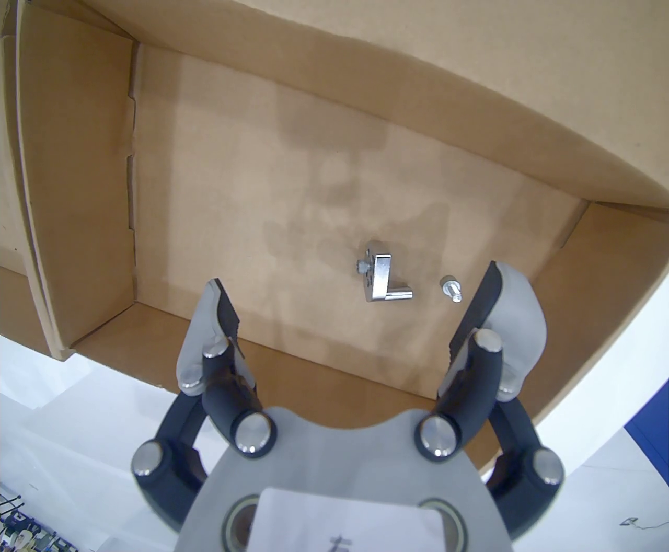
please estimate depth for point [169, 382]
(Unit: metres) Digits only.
0.170
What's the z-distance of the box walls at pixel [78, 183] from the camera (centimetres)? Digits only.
13.5
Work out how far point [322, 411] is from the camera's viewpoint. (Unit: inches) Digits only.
7.5
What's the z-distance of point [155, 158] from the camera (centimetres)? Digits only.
16.6
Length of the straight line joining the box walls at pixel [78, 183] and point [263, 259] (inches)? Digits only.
4.8
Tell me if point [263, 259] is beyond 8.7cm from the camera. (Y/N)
Y.
